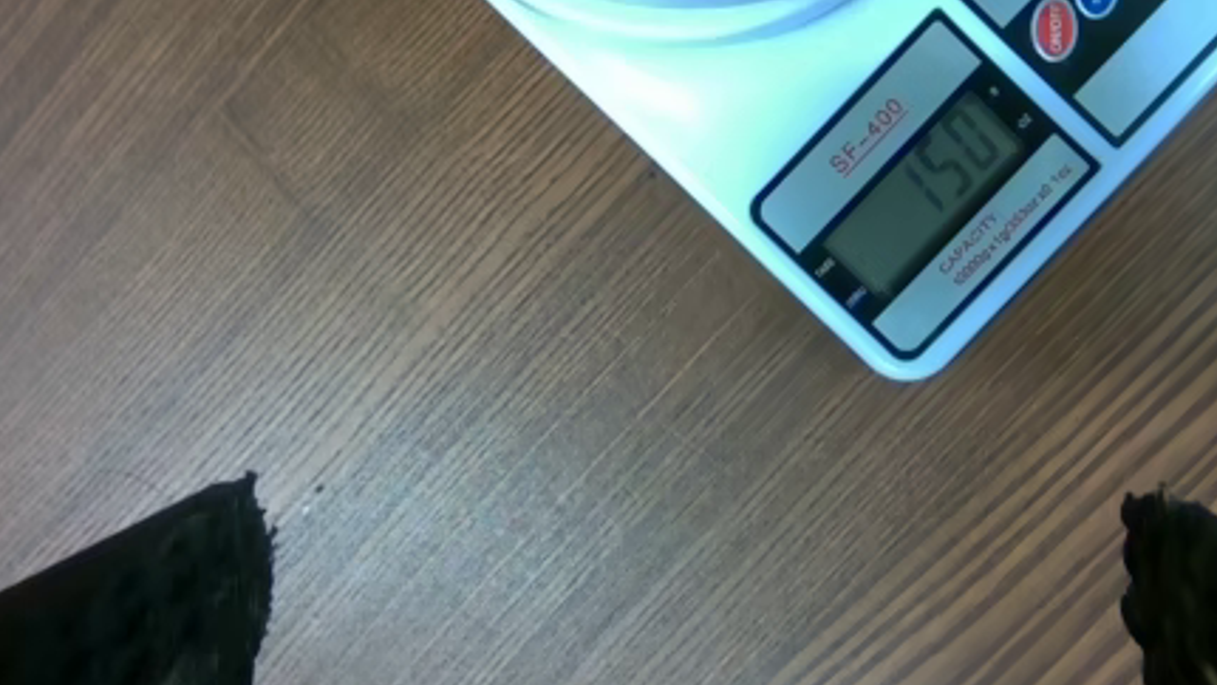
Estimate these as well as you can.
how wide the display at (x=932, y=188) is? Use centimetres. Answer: Approx. 2.2 centimetres
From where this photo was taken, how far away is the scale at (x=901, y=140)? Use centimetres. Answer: Approx. 22.3 centimetres
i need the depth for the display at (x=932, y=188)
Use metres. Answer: Approx. 0.223 metres
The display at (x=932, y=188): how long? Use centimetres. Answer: Approx. 5.1 centimetres
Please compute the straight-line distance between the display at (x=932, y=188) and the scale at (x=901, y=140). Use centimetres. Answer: Approx. 1.4 centimetres
